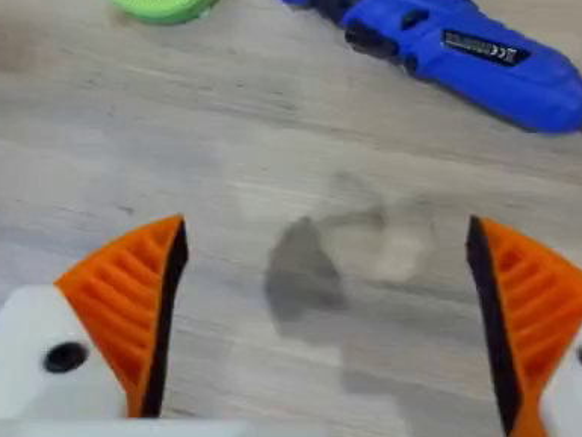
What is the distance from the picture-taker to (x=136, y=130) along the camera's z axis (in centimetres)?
38.1

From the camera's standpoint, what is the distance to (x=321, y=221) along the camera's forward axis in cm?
36.3

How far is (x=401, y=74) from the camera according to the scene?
1.162 feet

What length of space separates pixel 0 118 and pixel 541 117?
35.6 cm

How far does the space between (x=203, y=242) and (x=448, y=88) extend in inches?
7.45

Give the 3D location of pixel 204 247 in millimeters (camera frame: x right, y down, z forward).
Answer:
(-57, 19, 375)

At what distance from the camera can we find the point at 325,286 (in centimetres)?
36.3

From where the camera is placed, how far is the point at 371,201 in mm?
358

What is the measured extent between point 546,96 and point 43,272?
0.343m

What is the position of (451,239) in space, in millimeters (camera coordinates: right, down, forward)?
(103, 14, 350)

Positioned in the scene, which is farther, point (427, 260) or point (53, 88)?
point (53, 88)

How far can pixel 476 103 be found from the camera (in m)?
0.347

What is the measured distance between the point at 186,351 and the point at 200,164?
12.6 centimetres

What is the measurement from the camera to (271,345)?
36.8cm

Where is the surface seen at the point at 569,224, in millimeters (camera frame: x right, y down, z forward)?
(176, 4, 340)

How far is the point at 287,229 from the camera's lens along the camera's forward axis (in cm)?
36.6

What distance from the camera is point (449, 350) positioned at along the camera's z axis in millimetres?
351

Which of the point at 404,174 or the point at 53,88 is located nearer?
the point at 404,174

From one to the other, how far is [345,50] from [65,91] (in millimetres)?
193

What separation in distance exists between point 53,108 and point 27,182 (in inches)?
2.13
